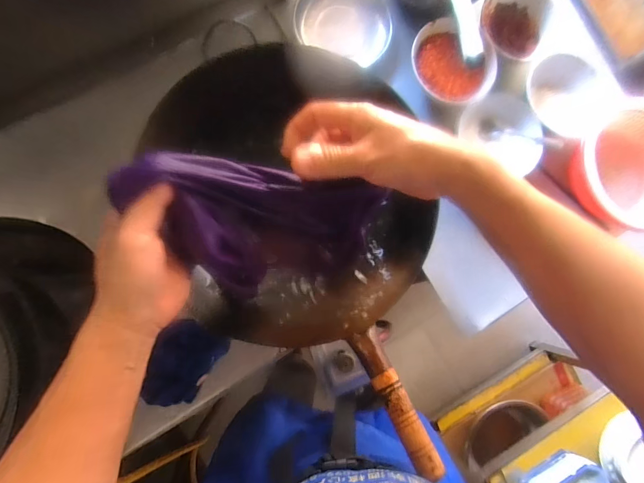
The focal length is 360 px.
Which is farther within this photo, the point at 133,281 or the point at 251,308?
the point at 251,308

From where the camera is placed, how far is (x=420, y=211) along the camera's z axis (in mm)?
480

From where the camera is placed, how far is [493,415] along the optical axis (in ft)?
3.990

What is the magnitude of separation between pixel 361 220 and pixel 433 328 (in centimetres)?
114.9

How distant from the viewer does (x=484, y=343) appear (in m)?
1.395

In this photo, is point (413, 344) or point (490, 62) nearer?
point (490, 62)

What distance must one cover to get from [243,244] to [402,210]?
0.765 feet

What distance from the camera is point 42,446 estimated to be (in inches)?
10.78

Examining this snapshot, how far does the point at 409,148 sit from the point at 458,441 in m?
1.221

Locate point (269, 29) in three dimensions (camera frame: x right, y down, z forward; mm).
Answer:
(-98, -405, 715)

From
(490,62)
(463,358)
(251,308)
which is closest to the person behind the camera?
(251,308)

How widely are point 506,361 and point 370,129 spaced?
4.510ft

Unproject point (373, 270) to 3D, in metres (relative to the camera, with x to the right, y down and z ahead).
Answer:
(0.072, 0.040, 0.492)

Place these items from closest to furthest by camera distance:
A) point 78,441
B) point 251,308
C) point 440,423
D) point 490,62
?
point 78,441 < point 251,308 < point 490,62 < point 440,423

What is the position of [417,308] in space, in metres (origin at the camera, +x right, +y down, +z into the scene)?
(0.411, 0.287, 1.508)

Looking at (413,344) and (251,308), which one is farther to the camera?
(413,344)

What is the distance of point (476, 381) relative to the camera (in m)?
1.411

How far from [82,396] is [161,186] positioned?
172mm

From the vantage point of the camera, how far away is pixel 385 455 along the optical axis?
470 millimetres

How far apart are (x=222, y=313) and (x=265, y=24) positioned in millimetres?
561

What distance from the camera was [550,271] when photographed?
0.867 feet

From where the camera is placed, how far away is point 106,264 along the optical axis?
0.972 feet

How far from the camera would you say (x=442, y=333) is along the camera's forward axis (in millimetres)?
1474
